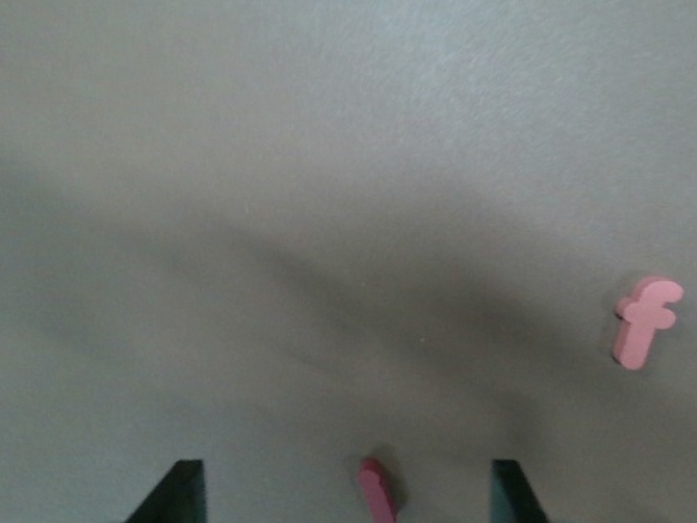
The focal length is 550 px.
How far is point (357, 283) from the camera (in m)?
0.196
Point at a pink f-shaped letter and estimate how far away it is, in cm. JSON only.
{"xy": [641, 312], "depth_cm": 18.3}
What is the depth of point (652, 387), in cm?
19.6
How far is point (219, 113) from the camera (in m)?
0.187
